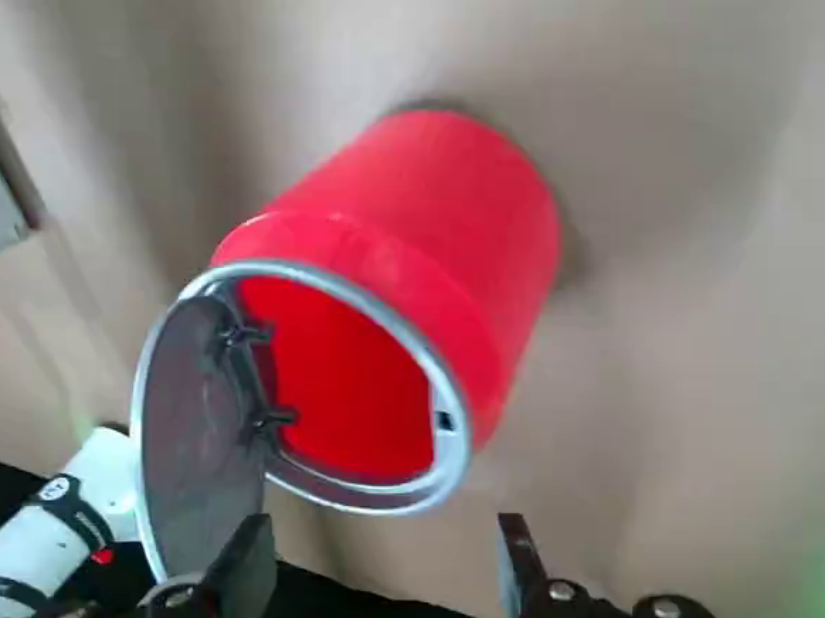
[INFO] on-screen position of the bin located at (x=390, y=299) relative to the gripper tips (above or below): Above.
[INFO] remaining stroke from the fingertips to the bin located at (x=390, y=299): 8.5 cm.
